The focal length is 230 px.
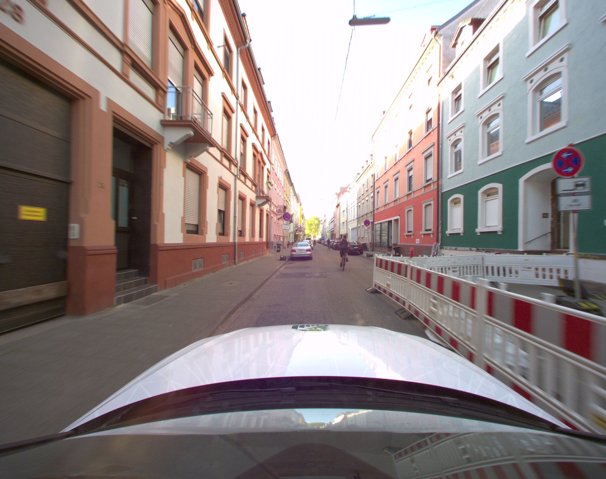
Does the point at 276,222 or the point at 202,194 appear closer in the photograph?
the point at 202,194

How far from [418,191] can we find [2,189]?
18.6 metres

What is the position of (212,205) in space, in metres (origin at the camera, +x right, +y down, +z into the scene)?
(-3.83, -1.29, 9.16)

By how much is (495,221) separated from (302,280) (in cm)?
886

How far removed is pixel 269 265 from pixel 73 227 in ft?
28.8

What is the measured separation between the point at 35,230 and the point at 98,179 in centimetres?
123

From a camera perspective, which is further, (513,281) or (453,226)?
(453,226)

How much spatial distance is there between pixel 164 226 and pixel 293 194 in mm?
46658

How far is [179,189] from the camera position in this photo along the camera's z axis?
6.83m

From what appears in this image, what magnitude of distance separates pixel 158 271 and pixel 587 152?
12.4 metres

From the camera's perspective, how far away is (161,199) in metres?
5.99

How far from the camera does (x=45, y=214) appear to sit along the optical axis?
141 inches

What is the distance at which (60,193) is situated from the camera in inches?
152

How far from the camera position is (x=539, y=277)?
7.06 meters

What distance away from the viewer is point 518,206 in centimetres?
866

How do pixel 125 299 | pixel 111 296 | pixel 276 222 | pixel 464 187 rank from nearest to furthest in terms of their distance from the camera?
pixel 111 296
pixel 125 299
pixel 464 187
pixel 276 222

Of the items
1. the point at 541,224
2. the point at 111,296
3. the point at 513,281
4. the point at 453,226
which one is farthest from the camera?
the point at 453,226

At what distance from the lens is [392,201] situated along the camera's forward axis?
22.2m

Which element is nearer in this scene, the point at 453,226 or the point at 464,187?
the point at 464,187

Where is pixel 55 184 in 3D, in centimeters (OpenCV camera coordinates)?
(-419, -88, 377)

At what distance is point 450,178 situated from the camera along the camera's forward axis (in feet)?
42.5

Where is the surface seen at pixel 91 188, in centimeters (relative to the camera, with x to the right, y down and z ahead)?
(-389, -89, 409)

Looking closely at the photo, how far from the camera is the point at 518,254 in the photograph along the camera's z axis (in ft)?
24.1
